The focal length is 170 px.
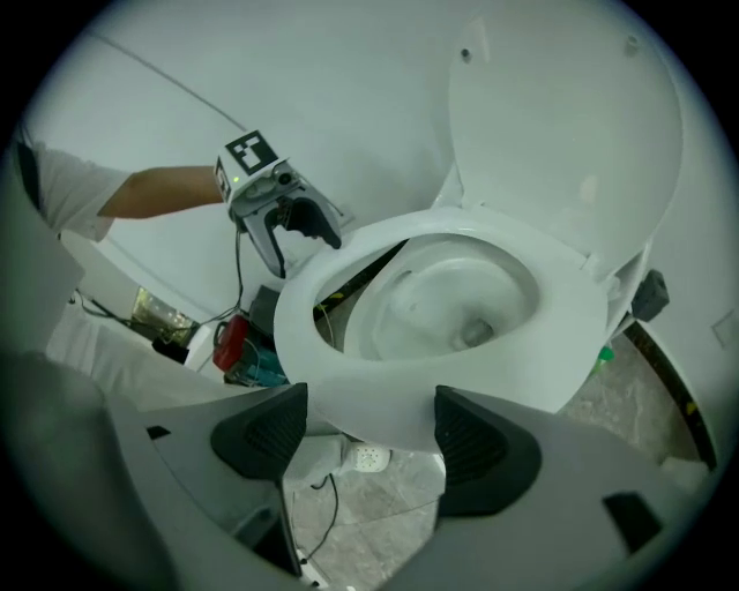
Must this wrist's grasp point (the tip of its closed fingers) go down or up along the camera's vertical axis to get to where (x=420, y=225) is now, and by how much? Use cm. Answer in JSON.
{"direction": "up", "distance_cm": 18.2}

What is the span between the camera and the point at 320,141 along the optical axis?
0.517m

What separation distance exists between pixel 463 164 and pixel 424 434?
434 millimetres

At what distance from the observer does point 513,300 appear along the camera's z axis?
30.5cm

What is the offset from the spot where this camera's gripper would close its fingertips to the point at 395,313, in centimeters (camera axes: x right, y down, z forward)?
(6.5, -1.7, 28.8)

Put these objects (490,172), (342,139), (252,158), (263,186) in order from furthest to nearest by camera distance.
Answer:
(342,139) > (490,172) > (263,186) > (252,158)

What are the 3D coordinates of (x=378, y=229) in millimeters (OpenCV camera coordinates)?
(14, -122, 299)

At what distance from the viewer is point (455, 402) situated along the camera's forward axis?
0.064 metres

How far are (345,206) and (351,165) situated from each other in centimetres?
17.1

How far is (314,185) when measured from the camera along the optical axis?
605 millimetres

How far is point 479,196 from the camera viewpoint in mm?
297

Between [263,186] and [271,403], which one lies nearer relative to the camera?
[271,403]

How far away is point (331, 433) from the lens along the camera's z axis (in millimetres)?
488

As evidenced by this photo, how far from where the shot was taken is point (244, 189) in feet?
0.541

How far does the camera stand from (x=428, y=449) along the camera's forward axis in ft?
0.258

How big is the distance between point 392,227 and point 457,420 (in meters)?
0.294

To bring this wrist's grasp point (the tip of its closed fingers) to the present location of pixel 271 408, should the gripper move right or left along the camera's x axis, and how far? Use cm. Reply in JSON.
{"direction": "left", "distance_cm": 2.9}

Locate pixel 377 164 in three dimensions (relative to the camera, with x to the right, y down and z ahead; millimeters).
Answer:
(29, -572, 644)

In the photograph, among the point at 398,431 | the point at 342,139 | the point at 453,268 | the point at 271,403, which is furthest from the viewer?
the point at 342,139

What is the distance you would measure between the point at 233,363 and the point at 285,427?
75.8 cm

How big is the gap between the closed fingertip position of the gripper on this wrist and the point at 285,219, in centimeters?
26.8

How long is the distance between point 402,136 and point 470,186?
1.847 ft

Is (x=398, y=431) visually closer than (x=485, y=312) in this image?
Yes

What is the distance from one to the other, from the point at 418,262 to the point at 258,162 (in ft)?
1.084

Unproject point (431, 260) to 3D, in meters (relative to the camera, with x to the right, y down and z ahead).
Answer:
(0.134, -0.082, 0.367)

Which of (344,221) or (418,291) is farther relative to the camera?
(344,221)

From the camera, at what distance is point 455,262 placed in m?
0.368
